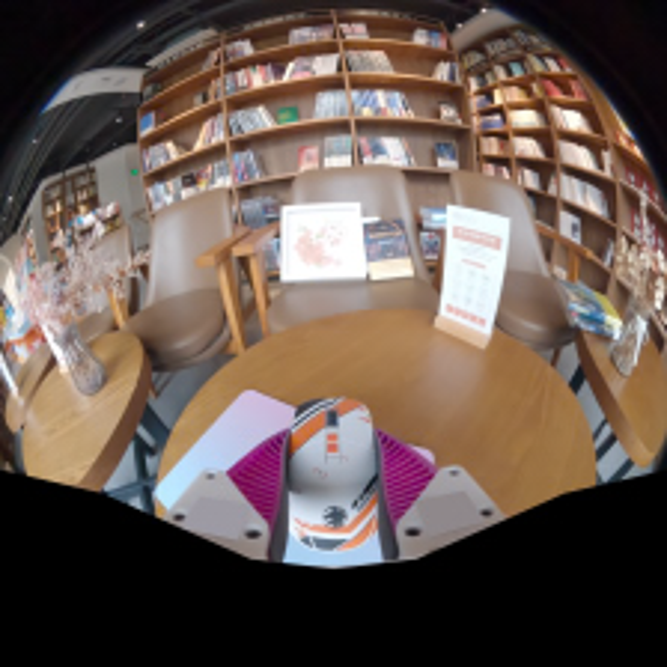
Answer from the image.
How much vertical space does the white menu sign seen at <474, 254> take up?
204 millimetres.
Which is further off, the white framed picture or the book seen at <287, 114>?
The book.
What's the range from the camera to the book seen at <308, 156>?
1597 millimetres.
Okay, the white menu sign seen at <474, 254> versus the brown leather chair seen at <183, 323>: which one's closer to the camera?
The white menu sign.
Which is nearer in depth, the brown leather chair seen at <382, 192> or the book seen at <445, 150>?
The brown leather chair.
